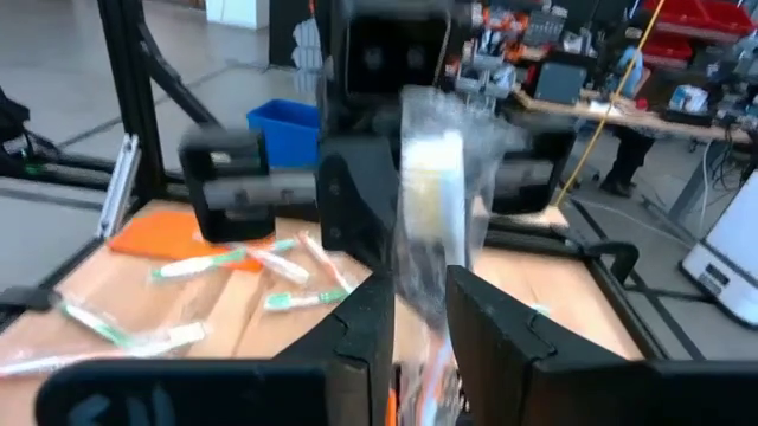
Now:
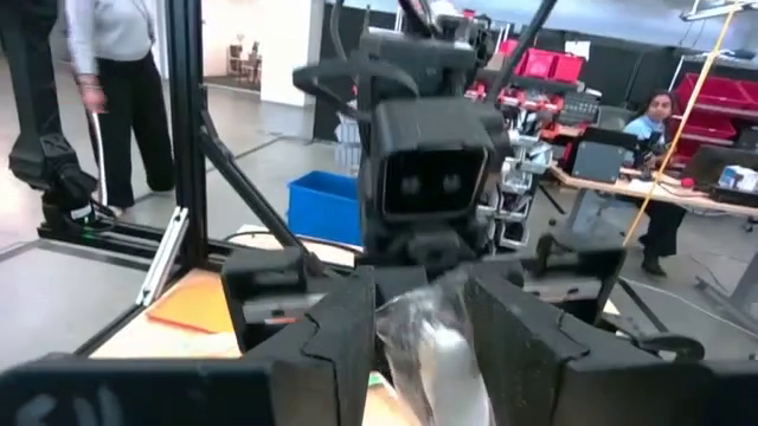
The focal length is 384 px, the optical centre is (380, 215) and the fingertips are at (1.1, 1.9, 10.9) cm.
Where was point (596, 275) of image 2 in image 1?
[549, 157]
